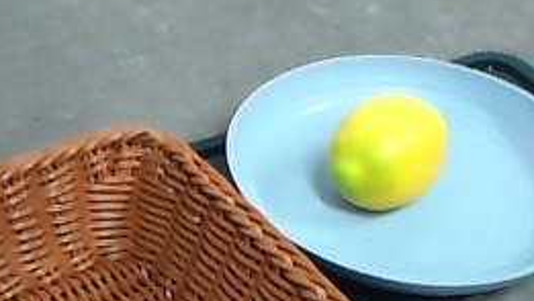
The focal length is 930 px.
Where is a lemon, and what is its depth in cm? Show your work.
Pixel: (389, 146)
Opposite edges: (342, 195), (432, 105)
Apparent size = √((432 − 342)² + (195 − 105)²) = 127 px
True size ≈ 6.9 cm
Depth = focal length × true size ÷ apparent size = 930 × 6.9 ÷ 127 = 50.5 cm
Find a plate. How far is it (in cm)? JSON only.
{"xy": [512, 205], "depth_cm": 51.1}
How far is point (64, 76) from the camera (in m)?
0.591
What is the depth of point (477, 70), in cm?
62.4
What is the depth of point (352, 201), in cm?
48.4
